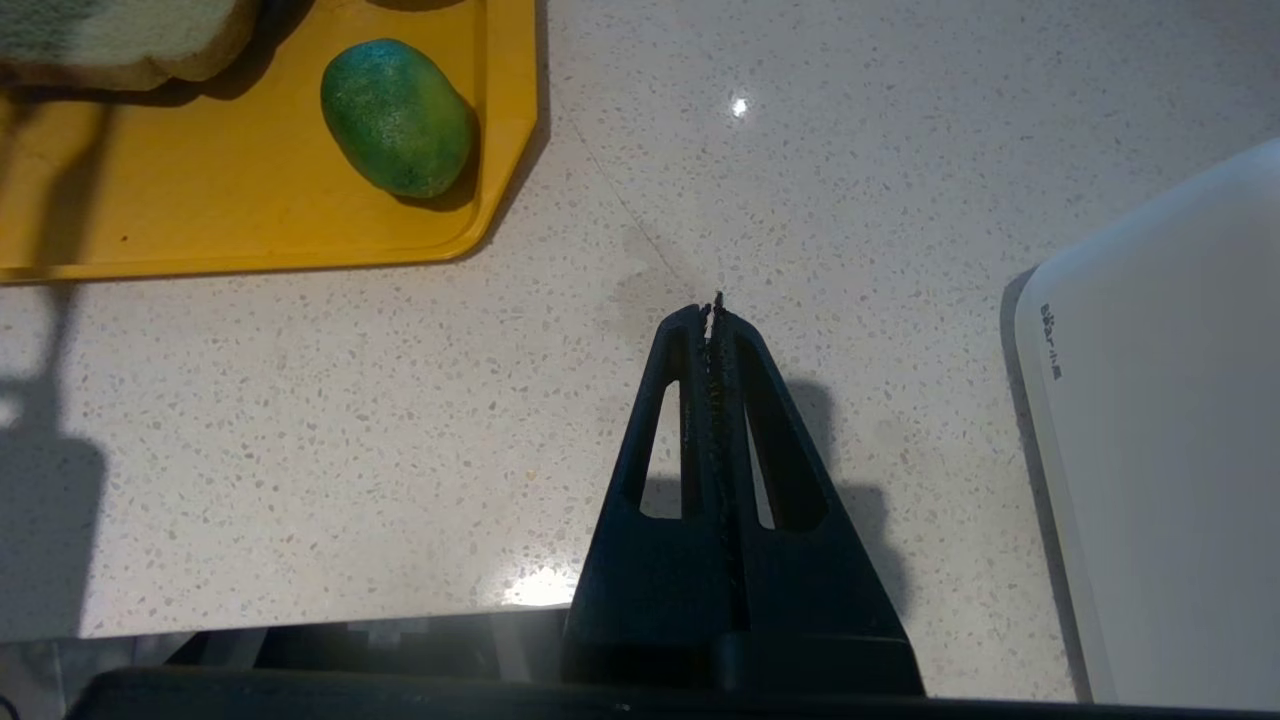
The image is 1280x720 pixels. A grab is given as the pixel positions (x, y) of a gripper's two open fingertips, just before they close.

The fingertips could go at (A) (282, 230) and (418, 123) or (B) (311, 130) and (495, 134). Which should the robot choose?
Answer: B

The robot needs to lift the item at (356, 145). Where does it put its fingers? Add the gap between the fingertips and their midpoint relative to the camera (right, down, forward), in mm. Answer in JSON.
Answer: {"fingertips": [[326, 169], [482, 92]], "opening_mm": 83, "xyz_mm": [-115, -113, 307]}

